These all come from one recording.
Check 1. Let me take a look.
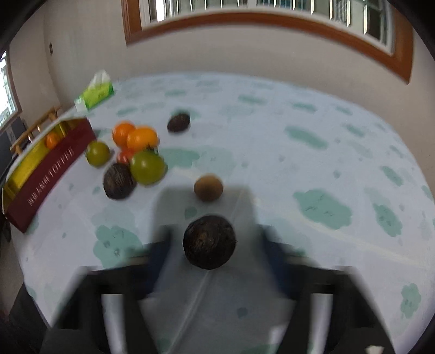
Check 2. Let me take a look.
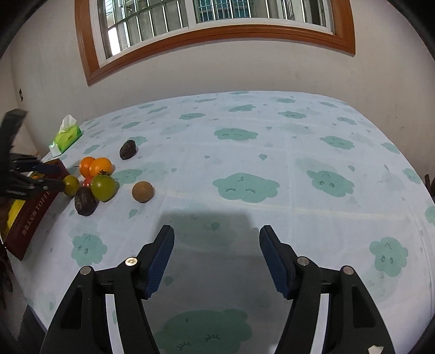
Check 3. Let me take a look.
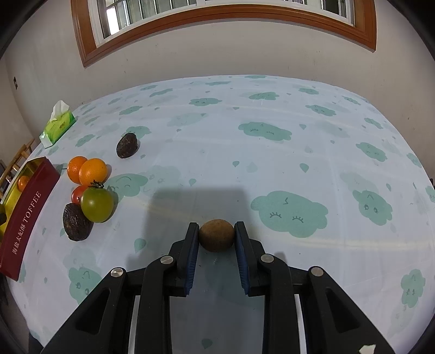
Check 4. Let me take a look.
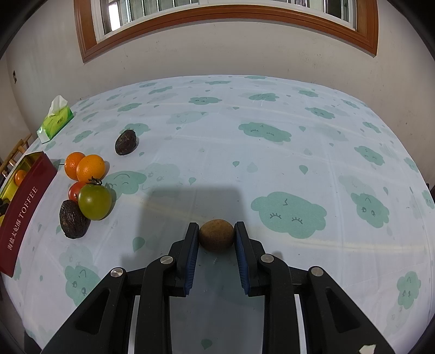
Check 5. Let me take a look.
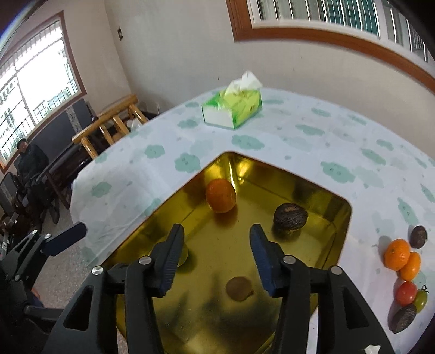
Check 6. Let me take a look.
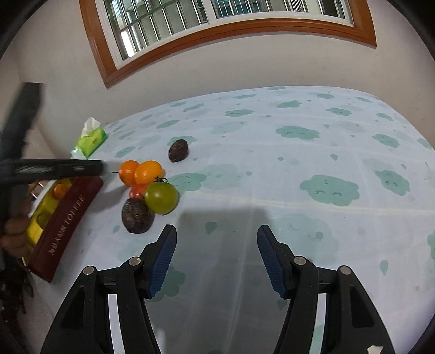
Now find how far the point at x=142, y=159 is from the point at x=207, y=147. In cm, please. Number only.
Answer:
13.3
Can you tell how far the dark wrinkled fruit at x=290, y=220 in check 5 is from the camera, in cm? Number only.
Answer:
16.1
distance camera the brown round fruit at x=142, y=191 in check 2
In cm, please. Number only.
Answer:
17.3
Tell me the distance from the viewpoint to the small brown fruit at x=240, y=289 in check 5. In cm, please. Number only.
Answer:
14.6
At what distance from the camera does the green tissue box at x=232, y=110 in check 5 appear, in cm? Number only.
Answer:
32.8
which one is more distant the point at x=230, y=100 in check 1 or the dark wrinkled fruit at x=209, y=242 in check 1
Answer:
point at x=230, y=100 in check 1
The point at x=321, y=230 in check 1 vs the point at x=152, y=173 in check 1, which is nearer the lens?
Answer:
point at x=321, y=230 in check 1
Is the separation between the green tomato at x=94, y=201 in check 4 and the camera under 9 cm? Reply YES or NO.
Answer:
NO
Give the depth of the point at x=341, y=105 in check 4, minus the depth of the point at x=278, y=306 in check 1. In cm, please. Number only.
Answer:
20.9
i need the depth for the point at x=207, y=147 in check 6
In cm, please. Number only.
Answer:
26.3
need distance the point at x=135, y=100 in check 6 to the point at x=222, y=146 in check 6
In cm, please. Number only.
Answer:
90.7
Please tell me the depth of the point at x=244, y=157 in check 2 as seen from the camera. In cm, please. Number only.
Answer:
22.3
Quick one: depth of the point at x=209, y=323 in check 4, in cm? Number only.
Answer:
8.4
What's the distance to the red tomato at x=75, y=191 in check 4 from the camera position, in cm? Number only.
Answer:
13.4
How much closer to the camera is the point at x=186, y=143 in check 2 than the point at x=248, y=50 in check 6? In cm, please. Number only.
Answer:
26.0
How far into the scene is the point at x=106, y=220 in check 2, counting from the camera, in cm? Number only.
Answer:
17.1
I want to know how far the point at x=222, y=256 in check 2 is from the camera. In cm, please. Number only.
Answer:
12.9
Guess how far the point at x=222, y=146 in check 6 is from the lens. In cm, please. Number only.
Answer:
25.3
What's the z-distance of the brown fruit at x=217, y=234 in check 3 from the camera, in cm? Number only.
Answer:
10.8
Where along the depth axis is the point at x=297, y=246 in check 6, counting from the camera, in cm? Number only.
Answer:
12.0
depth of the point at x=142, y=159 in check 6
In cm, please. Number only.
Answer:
29.8
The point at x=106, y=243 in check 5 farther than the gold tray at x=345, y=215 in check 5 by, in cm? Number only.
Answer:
7.3
